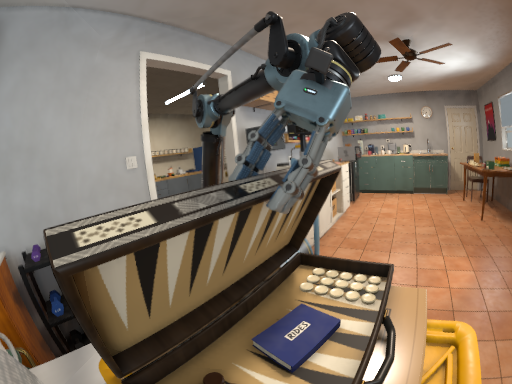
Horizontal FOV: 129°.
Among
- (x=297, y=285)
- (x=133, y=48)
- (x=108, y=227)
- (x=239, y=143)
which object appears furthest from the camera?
(x=239, y=143)

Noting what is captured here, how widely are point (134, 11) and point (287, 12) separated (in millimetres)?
1325

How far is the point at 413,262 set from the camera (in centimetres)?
178.6

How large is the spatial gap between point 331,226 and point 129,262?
10.707 ft

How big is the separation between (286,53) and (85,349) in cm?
95.8

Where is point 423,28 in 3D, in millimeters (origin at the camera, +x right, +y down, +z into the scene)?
(1830, -1786, 1540)

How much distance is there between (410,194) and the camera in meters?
4.34

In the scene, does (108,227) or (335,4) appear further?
(335,4)

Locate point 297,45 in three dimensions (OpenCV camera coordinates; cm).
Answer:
(6.7, -23.5, 30.9)

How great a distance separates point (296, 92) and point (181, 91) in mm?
4029

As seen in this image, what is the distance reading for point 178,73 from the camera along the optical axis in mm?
2804

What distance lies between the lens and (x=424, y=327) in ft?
0.90

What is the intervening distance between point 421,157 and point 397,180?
31.00 inches

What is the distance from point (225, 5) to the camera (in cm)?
143.0

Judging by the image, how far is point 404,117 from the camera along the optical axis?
439.8 centimetres

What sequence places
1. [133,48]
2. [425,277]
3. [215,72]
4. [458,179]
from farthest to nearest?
[458,179] → [215,72] → [425,277] → [133,48]

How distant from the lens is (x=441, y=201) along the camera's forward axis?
3.45m

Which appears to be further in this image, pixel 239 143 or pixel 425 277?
pixel 239 143

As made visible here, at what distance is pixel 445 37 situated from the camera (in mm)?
1574

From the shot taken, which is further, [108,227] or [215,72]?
[215,72]

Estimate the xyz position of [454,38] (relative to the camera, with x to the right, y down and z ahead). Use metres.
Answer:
(2.382, -1.842, 1.522)

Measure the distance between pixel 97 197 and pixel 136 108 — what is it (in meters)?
0.71

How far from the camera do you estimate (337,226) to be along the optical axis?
314.6cm
